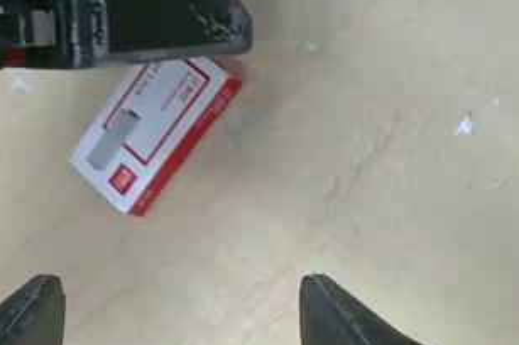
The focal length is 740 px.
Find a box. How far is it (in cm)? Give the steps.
Position in the image: (171, 97)
Endpoints: (115, 92), (191, 150)
Apparent size = √((191 − 115)² + (150 − 92)²) = 96 px
Physical size ≈ 3.9 cm
Depth = focal length × physical size ÷ apparent size = 740 × 3.9 ÷ 96 = 30.1 cm
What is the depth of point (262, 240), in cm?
28.3
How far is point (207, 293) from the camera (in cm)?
29.2
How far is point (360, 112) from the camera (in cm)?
27.0
